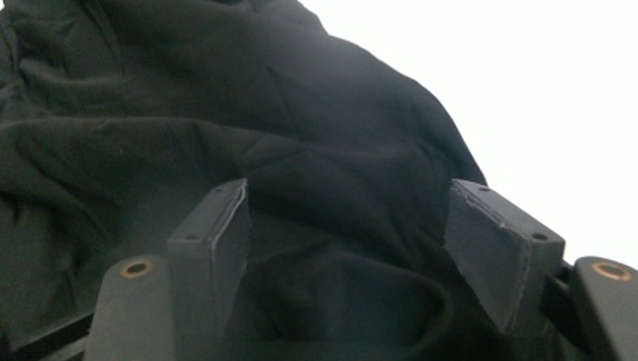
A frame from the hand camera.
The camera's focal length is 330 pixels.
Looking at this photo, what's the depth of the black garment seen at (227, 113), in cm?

17.7 centimeters

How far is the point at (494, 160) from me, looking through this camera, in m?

0.143 meters

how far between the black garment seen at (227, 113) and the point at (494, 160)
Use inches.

5.3 inches

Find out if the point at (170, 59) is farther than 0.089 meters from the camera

yes

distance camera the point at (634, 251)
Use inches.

4.7 inches

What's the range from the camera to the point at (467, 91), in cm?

16.2 centimeters

